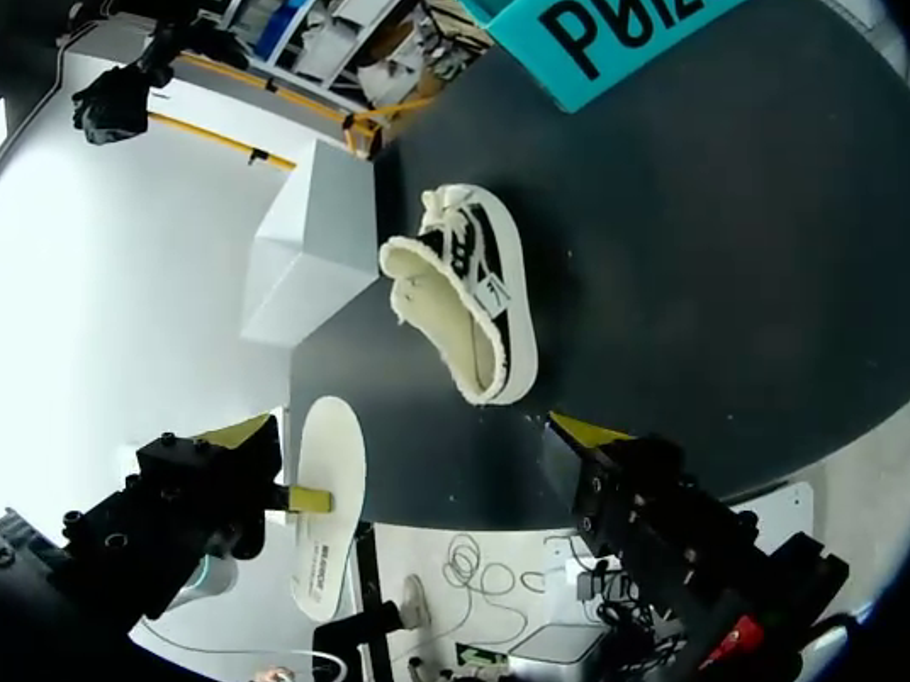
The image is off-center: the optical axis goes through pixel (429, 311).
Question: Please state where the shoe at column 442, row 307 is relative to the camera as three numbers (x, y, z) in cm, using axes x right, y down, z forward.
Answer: (2.9, 1.2, 36.0)

